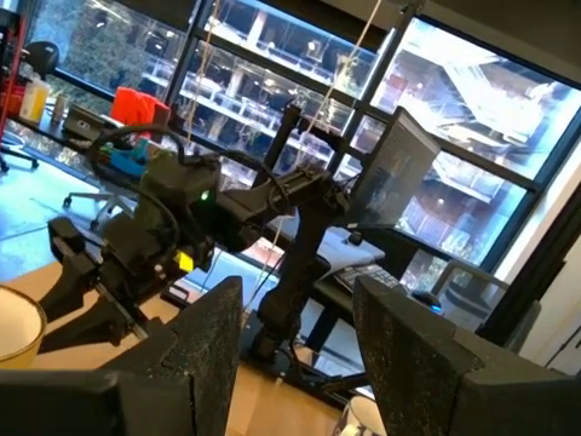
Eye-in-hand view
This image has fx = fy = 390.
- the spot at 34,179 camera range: 10.5 feet.
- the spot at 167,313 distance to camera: 2.7 feet.
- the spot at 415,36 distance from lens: 11.0 feet.
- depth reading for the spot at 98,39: 11.1 feet.
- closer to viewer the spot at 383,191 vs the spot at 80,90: The spot at 383,191.
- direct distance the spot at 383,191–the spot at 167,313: 2.7 feet.
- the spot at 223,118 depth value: 11.5 feet.
